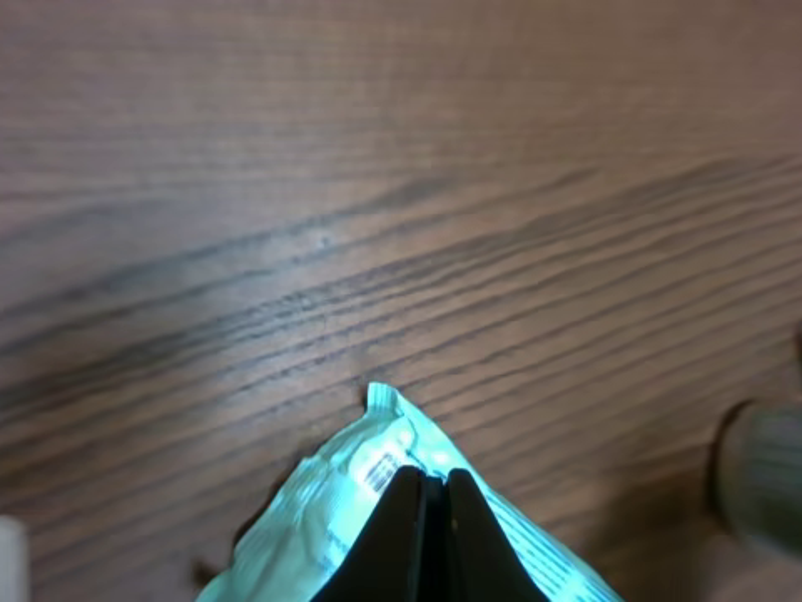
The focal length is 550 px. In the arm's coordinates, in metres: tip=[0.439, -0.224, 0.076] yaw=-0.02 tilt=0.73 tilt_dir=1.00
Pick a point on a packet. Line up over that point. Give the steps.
Packet: pixel (291, 550)
Spot straight below the gripper: (325, 448)
Error right in the image ≈ -0.009 m
Error up in the image ≈ -0.026 m
Image right, in the arm's axes = (cos(yaw), sin(yaw)) = (cos(-0.02), sin(-0.02)) = (1.000, -0.020)
Image up, in the arm's axes = (-sin(yaw), cos(yaw)) = (0.020, 1.000)
Move = error right · image right + error up · image up = -0.009 · (1.000, -0.020) + (-0.026) · (0.020, 1.000) = (-0.010, -0.026) m
Goal = tip + move = (0.439, -0.224) + (-0.010, -0.026) = (0.429, -0.250) m
Length of the move = √((-0.010)² + (-0.026)²) = 0.028 m
Lined up before the move (within 0.02 m)? 0.028 ≥ 0.02, so no
